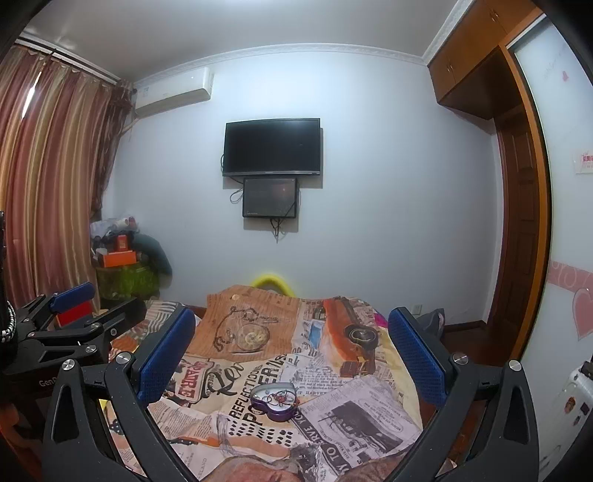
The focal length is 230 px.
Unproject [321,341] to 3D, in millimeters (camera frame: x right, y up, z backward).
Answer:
(121, -355, -789)

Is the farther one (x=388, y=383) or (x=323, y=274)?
(x=323, y=274)

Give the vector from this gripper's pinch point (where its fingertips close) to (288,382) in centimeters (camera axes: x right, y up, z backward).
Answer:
(-0.1, -26.8, -31.5)

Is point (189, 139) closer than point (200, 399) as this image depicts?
No

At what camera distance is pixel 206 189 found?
1700 millimetres

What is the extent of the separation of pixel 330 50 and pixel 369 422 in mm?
2342

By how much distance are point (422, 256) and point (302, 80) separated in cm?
170.3

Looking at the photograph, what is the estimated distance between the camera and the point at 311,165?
1530mm

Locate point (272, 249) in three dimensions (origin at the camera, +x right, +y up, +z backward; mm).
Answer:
(-120, -31, -1698)

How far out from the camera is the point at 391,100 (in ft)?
4.75

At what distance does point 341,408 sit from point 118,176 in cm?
254.7

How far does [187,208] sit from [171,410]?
5.411 ft

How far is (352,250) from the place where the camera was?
1632mm

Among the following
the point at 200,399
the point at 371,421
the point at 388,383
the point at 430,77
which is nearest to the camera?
the point at 371,421

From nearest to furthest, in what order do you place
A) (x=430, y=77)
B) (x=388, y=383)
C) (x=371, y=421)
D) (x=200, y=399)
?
(x=371, y=421) < (x=200, y=399) < (x=388, y=383) < (x=430, y=77)

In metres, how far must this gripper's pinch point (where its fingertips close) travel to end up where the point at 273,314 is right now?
0.80

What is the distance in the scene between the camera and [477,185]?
143.1cm

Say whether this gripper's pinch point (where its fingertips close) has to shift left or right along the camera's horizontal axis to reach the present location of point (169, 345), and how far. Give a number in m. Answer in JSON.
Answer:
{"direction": "left", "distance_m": 0.056}

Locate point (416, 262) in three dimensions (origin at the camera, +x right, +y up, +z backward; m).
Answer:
(0.991, -0.136, -1.588)

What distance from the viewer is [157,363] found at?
0.07 metres

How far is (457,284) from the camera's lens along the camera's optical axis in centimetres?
156.5

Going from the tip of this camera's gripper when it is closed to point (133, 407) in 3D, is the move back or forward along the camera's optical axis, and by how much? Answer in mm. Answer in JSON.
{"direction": "back", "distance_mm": 82}

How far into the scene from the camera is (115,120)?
1548 mm

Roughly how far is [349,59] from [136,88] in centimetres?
219.6

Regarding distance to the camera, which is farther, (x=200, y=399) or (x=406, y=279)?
(x=406, y=279)

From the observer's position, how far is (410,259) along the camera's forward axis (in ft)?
5.22

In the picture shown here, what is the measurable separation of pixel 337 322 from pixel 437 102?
196.2cm
